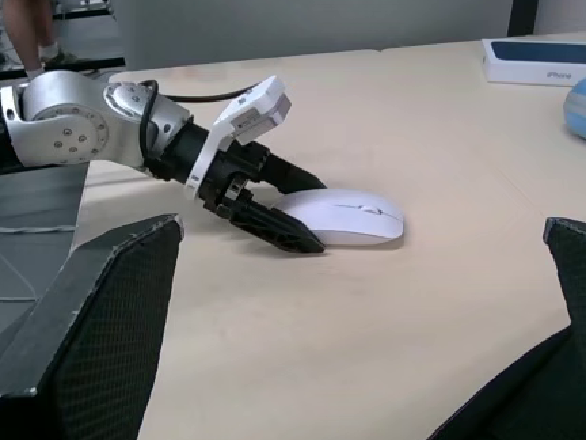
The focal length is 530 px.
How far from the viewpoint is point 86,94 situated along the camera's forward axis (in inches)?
14.94

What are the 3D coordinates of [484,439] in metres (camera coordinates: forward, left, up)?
(0.246, -0.088, -0.100)

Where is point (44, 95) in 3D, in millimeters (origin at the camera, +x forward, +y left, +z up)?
(369, 171, 86)

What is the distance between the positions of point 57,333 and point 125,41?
785 millimetres

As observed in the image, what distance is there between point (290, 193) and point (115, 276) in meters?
0.376

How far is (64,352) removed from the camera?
62 millimetres

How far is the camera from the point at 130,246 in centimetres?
8.1

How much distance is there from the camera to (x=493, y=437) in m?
0.247

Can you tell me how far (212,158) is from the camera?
0.392m

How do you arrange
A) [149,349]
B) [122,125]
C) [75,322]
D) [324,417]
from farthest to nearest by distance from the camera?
[122,125] → [324,417] → [149,349] → [75,322]

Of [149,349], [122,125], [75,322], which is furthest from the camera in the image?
[122,125]

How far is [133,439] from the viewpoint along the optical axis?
3.16 inches

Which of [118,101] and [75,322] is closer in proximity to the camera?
[75,322]

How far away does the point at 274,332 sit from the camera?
1.113 ft

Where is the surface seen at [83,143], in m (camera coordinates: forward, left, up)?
(0.387, 0.150, 0.056)

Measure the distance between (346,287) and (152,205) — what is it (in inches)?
6.79

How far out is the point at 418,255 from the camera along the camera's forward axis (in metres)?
0.396

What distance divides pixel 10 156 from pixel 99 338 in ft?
1.163

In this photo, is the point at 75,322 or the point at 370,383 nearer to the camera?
the point at 75,322

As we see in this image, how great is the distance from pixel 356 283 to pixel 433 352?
74 millimetres

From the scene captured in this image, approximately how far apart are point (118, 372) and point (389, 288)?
311 mm

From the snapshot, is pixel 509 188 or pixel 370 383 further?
pixel 509 188

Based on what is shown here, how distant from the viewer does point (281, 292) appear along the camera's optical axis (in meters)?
0.366
